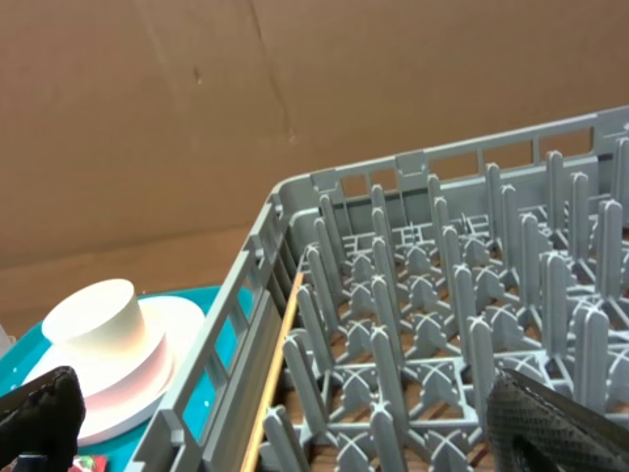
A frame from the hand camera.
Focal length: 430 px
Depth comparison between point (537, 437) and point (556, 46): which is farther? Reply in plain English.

Point (556, 46), by depth.

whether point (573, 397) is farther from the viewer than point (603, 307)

No.

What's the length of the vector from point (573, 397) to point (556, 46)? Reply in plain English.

Somewhere around 41.3 centimetres.

